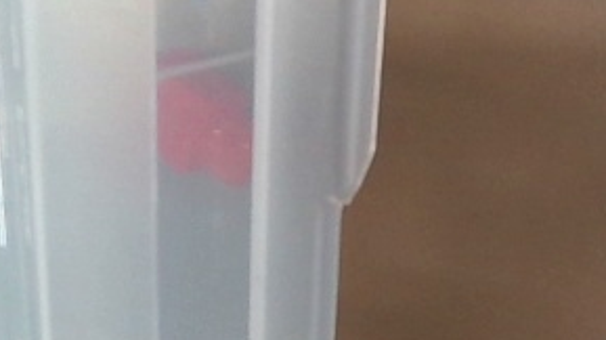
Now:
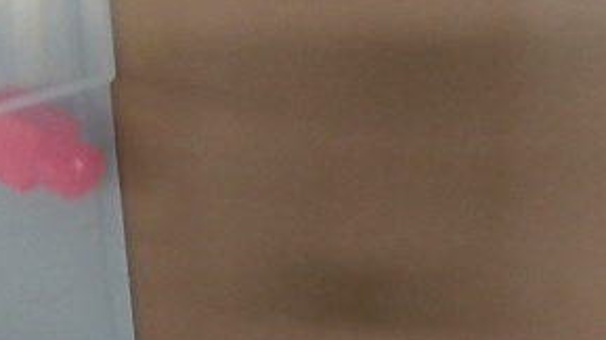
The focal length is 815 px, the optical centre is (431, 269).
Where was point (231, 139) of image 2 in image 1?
[441, 130]
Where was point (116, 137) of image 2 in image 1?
hidden
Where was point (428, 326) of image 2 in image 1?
out of view
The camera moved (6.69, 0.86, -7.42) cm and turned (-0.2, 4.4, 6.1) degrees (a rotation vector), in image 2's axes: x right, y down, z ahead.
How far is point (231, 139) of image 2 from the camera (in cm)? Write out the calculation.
In image 1: (441, 130)
Lens distortion: small
With the camera's turn undone = (441, 130) rotated by (0.2, -4.4, -6.1) degrees = (363, 130)
Disparity in x = 363 - 231 = 132 px
Pixels from centre = 363 - 431 = -68 px
Depth = (focal length · move right - pixels from centre · move ahead) / disparity = (815 · 6.69 - (-68) · (-7.42)) / 132 = (5452.35 - 504.56) / 132 = 4947.79 / 132 = 37.5 cm
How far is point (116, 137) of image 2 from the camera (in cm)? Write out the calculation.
In image 1: hidden, so can't triangulate
Estimated depth ≈ 38.2 cm
